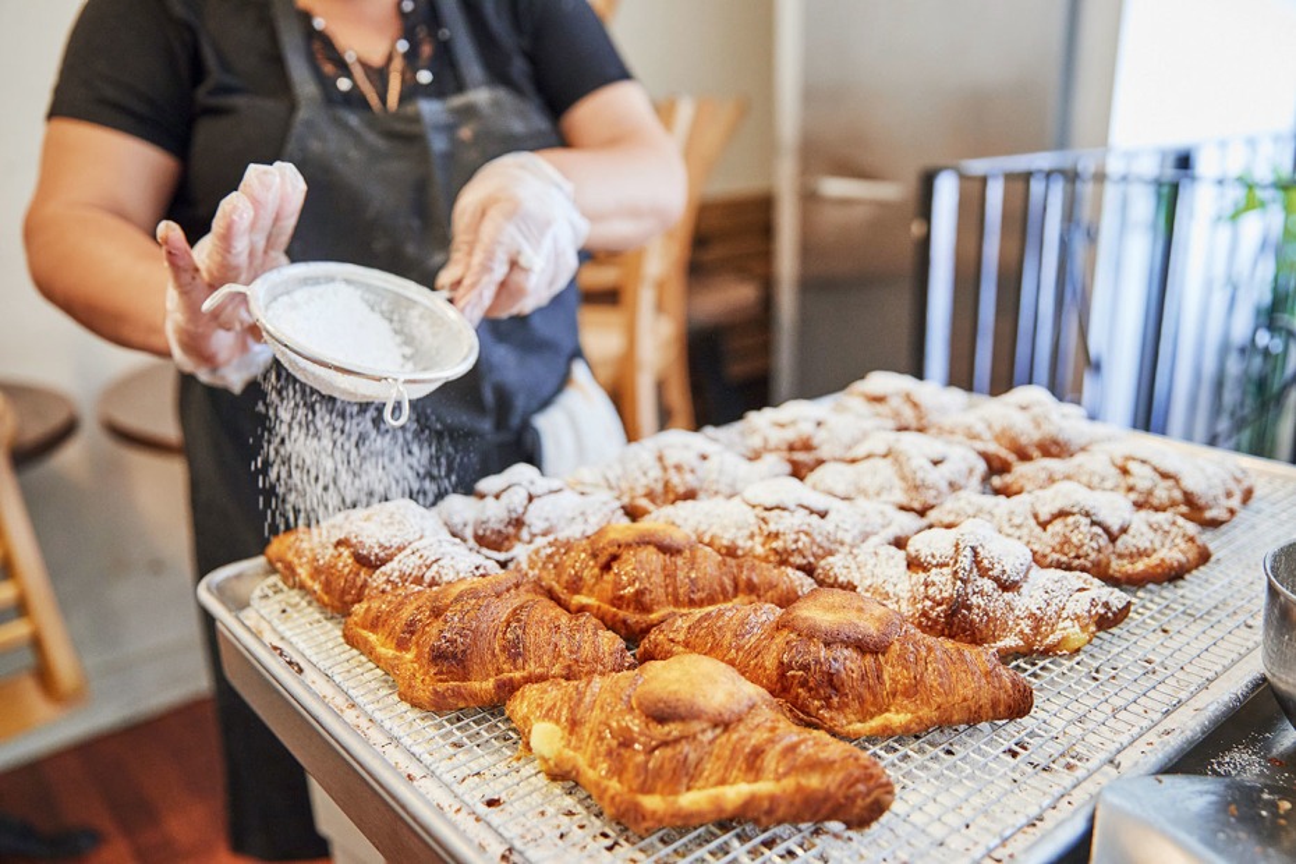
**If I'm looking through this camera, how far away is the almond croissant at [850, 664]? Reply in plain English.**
I'd estimate 28.7 in.

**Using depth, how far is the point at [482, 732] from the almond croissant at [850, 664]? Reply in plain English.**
Somewhere around 7.2 in.

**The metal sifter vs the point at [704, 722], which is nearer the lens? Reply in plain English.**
I'd say the point at [704, 722].

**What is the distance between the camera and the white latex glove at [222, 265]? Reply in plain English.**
About 34.0 in.

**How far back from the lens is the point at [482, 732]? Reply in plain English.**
That's 29.1 in.

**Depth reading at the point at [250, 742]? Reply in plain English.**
Roughly 43.0 in from the viewpoint.

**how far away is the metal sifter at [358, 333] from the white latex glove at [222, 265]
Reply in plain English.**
3.4 in or so.

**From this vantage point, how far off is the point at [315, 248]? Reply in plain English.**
Approximately 39.7 in.

